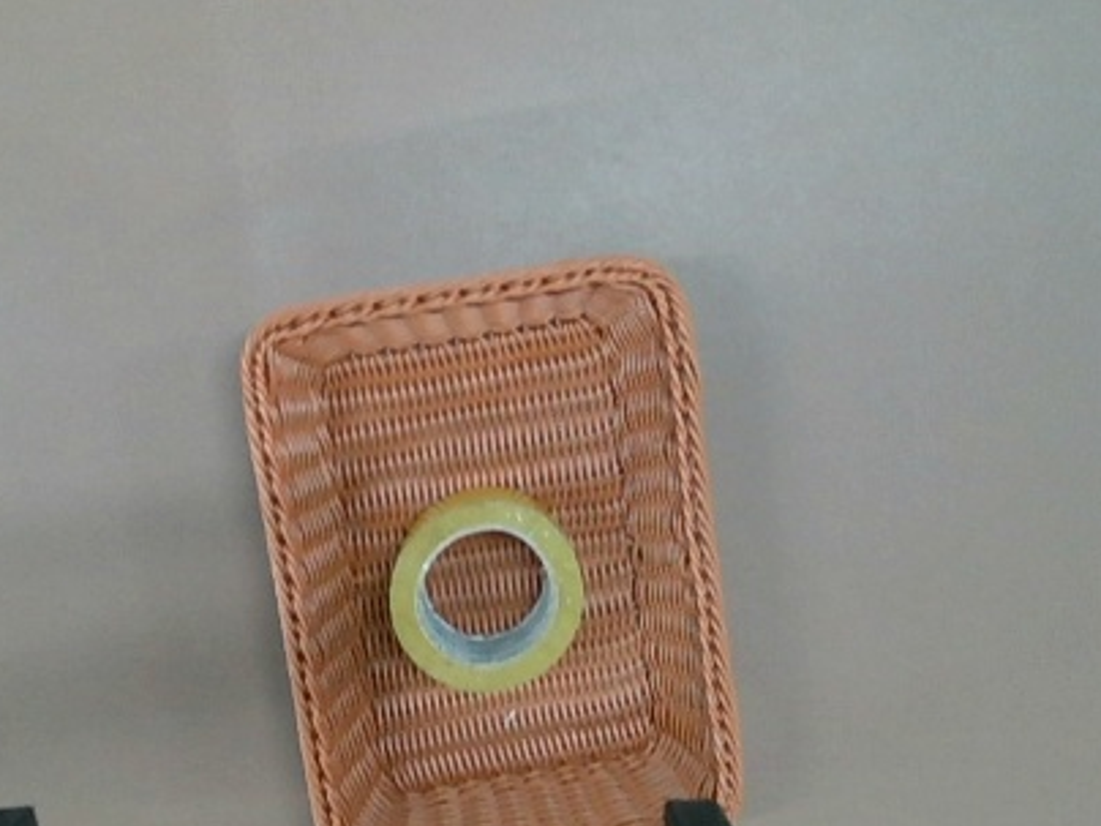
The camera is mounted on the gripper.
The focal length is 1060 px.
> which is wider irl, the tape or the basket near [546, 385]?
basket
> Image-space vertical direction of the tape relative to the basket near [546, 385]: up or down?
down
